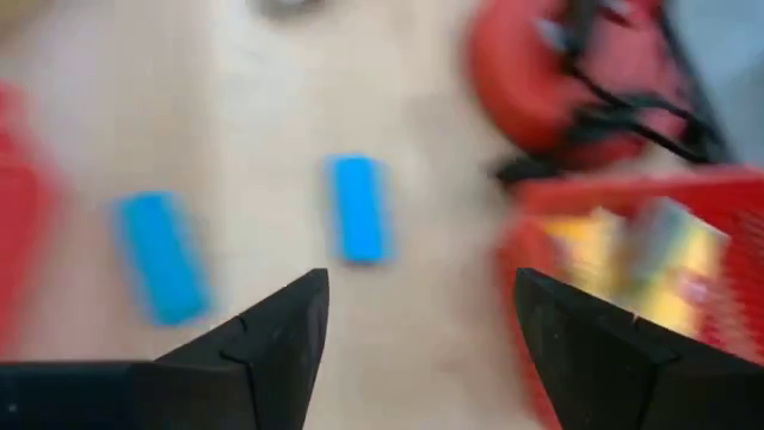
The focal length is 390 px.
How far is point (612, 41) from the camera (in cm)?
21.1
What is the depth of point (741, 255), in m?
0.207
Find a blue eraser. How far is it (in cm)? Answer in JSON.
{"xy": [165, 262], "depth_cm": 16.1}
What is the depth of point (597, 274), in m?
0.159
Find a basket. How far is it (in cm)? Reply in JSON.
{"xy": [720, 191], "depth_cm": 19.1}
